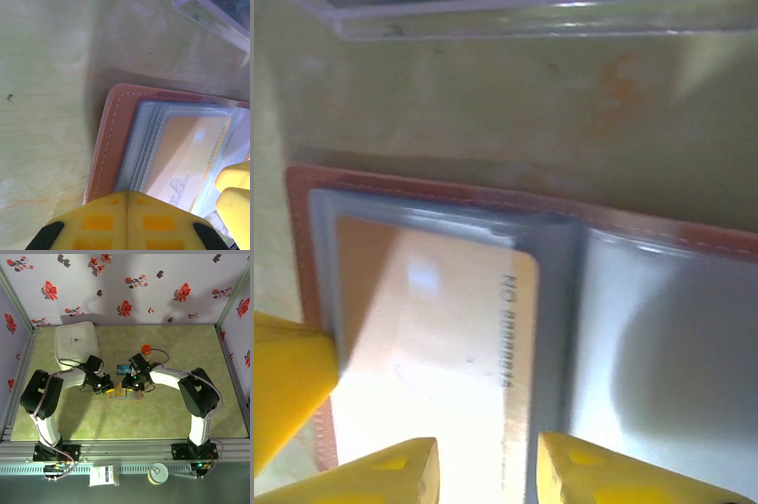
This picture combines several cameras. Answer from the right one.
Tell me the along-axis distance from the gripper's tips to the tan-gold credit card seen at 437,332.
approx. 2.1 cm
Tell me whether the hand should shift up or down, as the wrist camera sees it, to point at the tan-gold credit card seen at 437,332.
up
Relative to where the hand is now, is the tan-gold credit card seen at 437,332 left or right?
left
